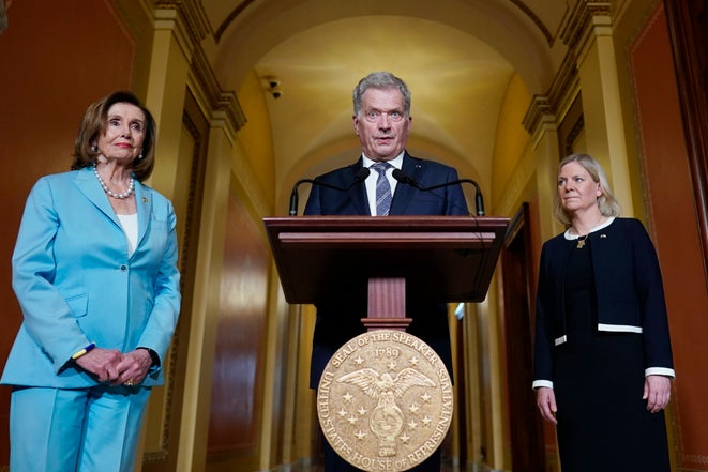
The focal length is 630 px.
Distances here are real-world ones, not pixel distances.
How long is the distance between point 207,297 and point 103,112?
3.37 metres

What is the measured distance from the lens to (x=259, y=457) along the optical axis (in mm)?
7532

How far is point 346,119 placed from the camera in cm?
860

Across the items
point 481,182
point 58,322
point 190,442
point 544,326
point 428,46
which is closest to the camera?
point 58,322

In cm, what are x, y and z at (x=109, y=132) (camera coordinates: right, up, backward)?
(-68, 29, -173)

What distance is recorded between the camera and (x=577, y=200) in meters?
2.21

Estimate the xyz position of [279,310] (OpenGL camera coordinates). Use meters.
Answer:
(-0.99, -0.99, -8.29)

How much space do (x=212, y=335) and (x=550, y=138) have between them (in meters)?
3.29

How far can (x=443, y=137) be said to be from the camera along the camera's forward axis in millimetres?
8789

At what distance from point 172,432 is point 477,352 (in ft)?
19.3

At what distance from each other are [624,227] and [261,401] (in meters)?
6.26

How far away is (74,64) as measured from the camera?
115 inches

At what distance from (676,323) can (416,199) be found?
2.30 meters

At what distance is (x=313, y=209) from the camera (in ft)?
5.23

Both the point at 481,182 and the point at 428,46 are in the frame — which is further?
the point at 481,182

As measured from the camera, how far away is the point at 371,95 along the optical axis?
1.63 metres

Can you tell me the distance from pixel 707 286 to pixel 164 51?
11.0 feet

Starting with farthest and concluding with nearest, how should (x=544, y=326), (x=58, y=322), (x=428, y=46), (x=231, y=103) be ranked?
(x=428, y=46) > (x=231, y=103) > (x=544, y=326) > (x=58, y=322)

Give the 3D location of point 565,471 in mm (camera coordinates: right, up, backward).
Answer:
(651, -727, -1955)

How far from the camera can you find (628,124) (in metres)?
3.80

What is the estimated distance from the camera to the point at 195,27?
14.3 feet

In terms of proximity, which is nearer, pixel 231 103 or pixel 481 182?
pixel 231 103

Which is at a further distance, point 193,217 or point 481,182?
point 481,182
